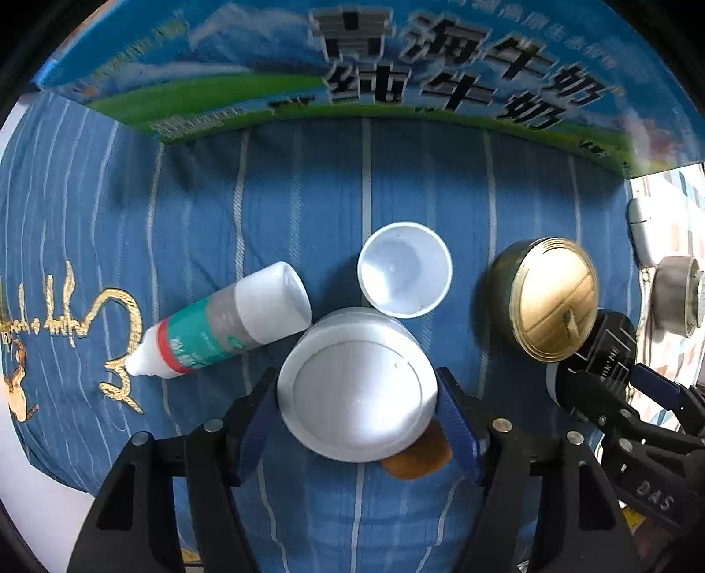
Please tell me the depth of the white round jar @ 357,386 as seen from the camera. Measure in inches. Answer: Roughly 3.7 in from the viewpoint.
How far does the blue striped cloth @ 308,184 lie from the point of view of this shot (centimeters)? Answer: Looks like 15.0 cm.
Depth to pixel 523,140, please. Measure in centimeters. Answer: Around 14.0 cm.
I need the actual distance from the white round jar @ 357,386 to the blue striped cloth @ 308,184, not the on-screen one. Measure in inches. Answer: approx 4.6 in
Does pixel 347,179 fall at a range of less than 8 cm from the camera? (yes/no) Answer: no
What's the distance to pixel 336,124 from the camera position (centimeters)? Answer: Depth: 14.4 cm.
